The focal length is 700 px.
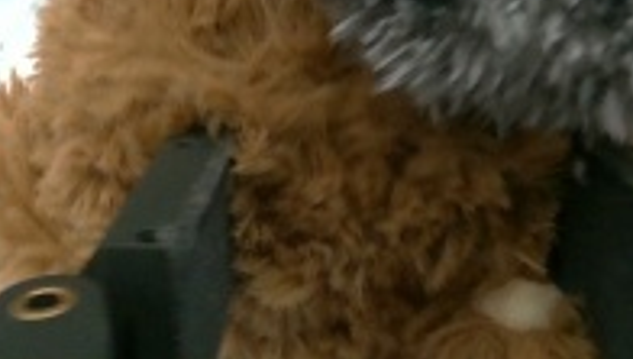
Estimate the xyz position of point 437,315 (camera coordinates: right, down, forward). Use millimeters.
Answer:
(17, 19, 98)

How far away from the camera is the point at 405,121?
0.09 metres

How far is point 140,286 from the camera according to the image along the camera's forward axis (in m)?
0.07

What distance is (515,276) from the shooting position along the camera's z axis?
97 mm

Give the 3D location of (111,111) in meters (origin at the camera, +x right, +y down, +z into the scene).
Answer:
(-0.029, -0.010, 0.099)

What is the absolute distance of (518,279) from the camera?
9.7 centimetres

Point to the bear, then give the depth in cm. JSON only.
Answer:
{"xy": [298, 166], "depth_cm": 9.3}

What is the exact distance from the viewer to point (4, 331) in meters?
0.06

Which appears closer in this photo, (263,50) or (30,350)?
(30,350)

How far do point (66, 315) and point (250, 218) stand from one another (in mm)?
35

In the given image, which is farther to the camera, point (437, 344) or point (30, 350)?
point (437, 344)

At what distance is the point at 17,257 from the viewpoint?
12.2cm

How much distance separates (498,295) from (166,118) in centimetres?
5.2

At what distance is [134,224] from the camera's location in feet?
0.25

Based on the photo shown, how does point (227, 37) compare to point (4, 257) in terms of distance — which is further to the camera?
point (4, 257)

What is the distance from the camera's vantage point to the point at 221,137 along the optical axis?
0.309 ft

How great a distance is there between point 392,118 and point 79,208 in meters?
0.05
